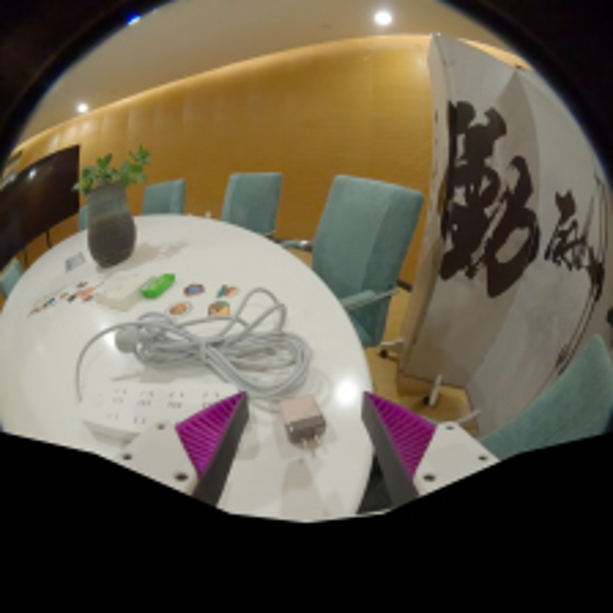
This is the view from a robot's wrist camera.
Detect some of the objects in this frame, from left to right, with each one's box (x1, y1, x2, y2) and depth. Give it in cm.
gray coiled cable: [77, 287, 312, 400]; 27.2 cm
white power strip: [79, 380, 238, 441]; 18.5 cm
teal office chair: [142, 178, 186, 216]; 156.9 cm
colorful sticker: [167, 301, 192, 317]; 42.1 cm
colorful sticker: [208, 301, 230, 317]; 42.7 cm
colorful sticker: [216, 285, 238, 298]; 48.0 cm
teal office chair: [222, 172, 282, 238]; 135.6 cm
beige power adapter: [279, 397, 326, 443]; 21.7 cm
teal office chair: [282, 175, 424, 348]; 85.2 cm

